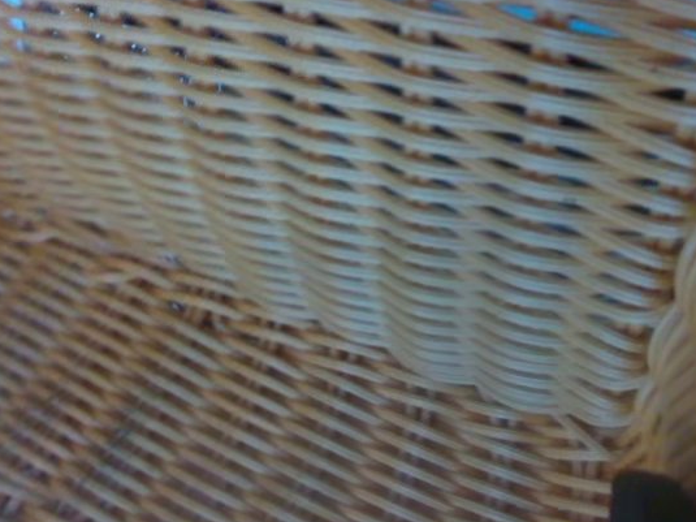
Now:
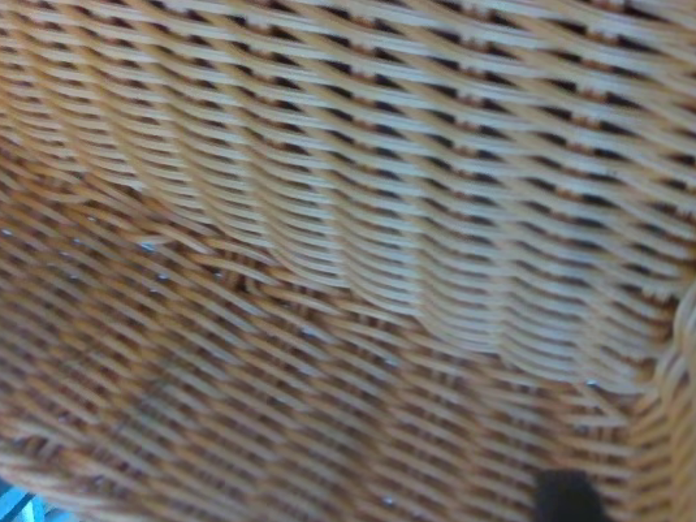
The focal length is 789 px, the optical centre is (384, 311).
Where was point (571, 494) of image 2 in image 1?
on the gripper
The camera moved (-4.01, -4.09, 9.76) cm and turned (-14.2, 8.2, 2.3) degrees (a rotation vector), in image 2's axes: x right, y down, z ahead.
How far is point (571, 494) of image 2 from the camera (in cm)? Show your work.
In image 1: it moves with the camera, so can't triangulate
Depth ≈ 11.3 cm
